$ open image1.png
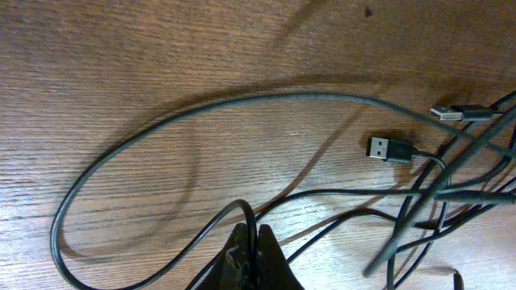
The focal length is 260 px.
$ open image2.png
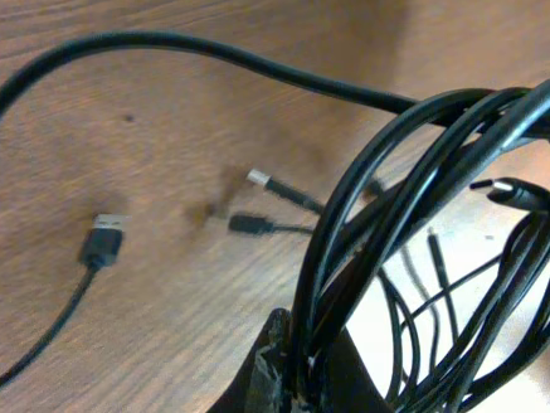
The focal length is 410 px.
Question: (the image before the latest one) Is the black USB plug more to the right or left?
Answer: right

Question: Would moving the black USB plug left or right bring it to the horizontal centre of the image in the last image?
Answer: right

